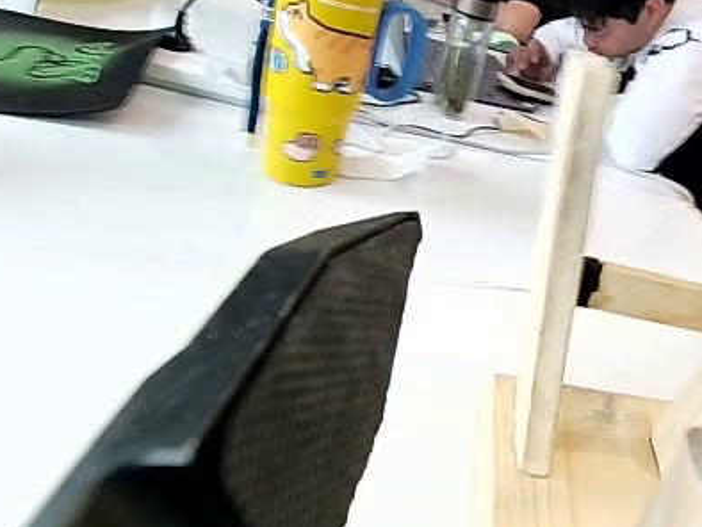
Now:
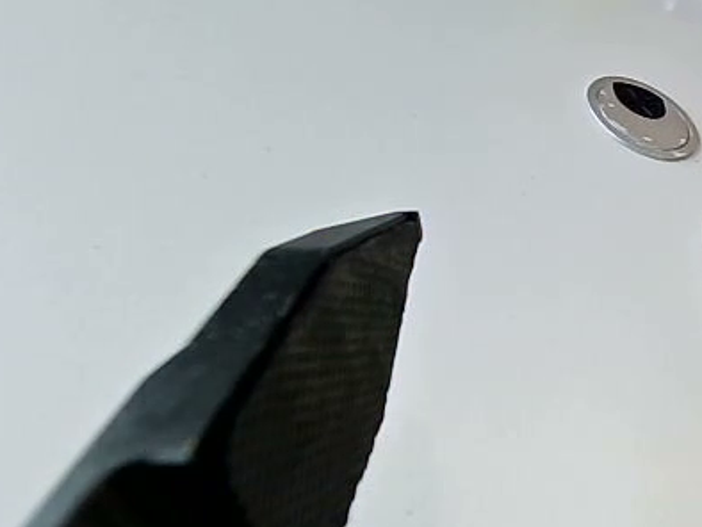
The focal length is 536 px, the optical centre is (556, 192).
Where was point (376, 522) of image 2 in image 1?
out of view
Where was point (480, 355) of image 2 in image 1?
out of view
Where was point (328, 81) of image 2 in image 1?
out of view
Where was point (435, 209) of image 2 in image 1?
out of view
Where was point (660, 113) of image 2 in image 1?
hidden
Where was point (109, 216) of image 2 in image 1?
out of view
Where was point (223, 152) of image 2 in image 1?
out of view
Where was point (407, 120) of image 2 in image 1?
out of view
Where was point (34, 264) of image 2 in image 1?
out of view
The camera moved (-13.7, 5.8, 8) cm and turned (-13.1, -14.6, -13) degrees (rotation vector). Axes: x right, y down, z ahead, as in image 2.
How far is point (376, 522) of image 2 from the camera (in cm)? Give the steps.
In image 1: out of view, so can't triangulate
Depth ≈ 11.2 cm
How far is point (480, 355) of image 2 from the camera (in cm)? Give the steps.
In image 1: out of view, so can't triangulate
Depth ≈ 14.7 cm
